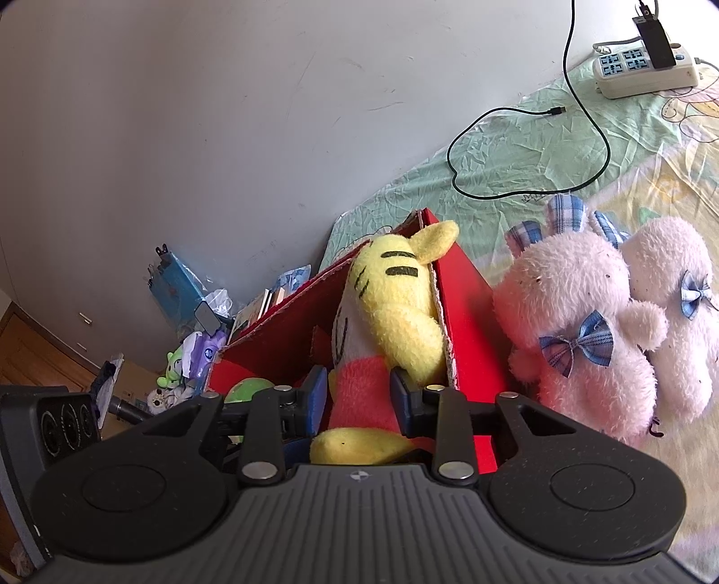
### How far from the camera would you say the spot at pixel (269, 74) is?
48.5 cm.

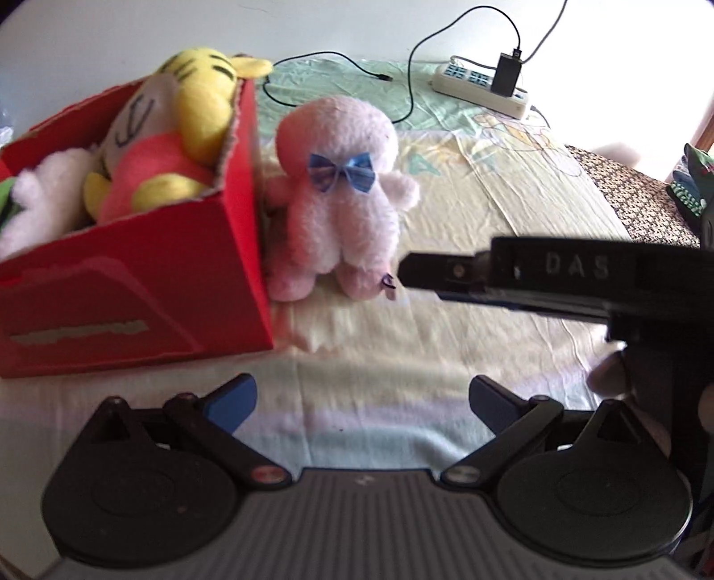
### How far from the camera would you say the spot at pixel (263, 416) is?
18.4 cm.

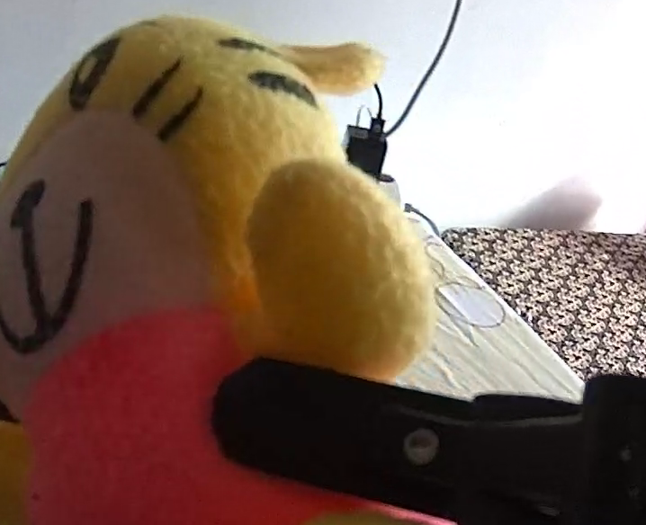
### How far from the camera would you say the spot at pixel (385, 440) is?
8.9 cm.

